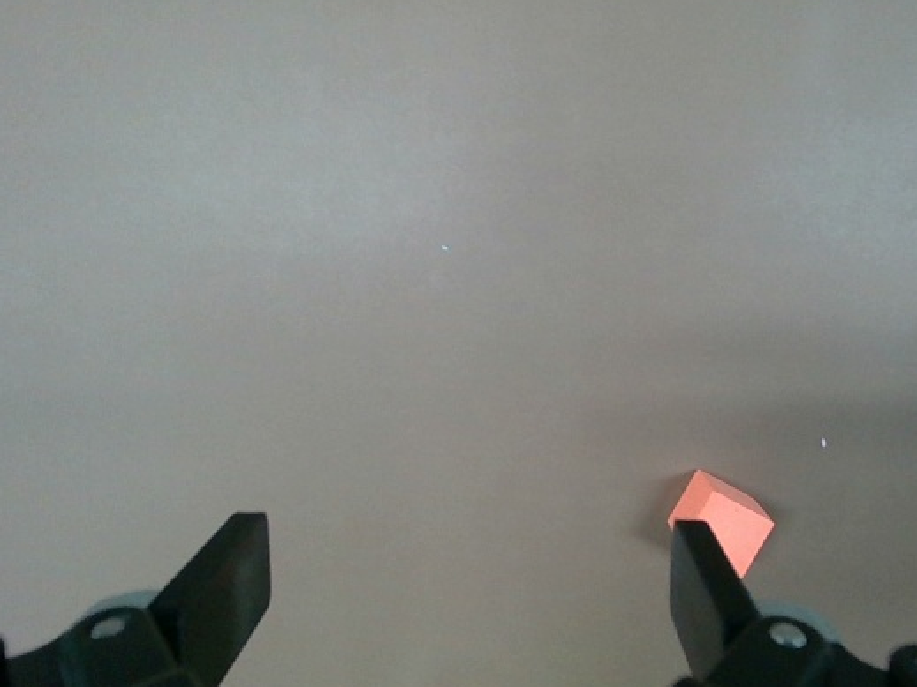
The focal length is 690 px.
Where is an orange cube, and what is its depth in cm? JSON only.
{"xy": [728, 514], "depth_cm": 59.7}
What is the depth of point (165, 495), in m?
0.672
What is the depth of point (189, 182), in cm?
64.6
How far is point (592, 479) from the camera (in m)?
0.656
